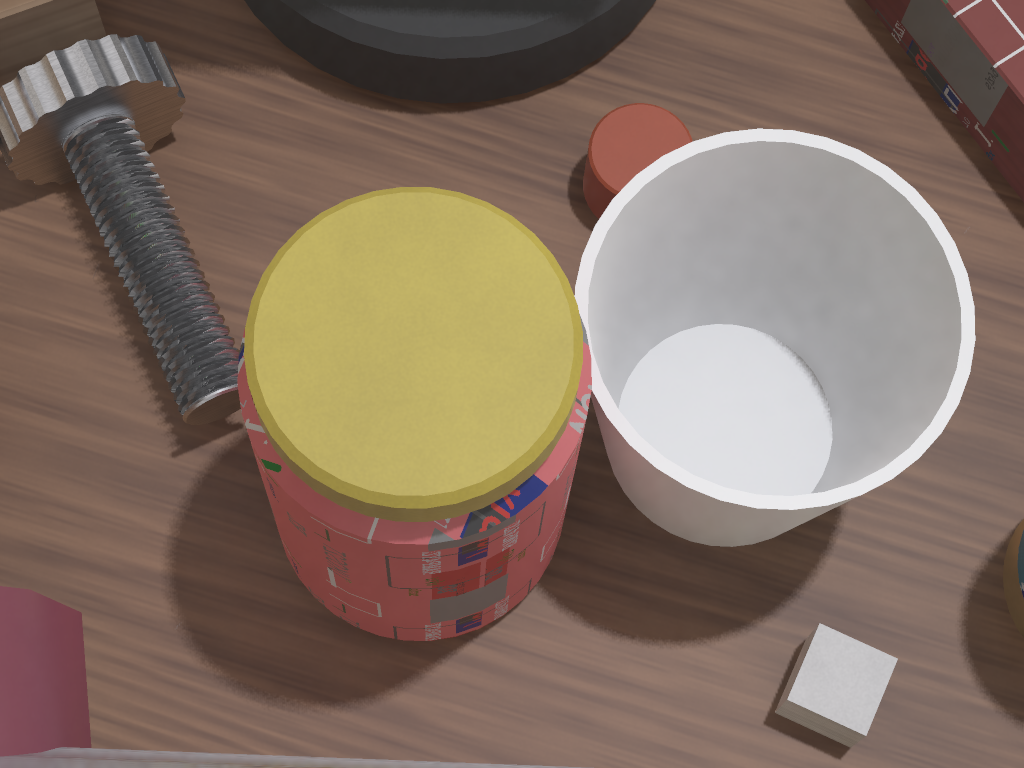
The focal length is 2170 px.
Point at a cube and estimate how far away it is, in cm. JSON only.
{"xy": [836, 685], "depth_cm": 51.8}
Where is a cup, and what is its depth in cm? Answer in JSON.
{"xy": [769, 332], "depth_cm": 56.0}
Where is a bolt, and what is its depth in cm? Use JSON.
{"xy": [104, 146], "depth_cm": 53.9}
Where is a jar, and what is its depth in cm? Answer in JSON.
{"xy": [416, 408], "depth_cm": 42.0}
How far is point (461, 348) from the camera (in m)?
0.424
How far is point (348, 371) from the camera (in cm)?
42.2
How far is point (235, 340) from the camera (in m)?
0.560
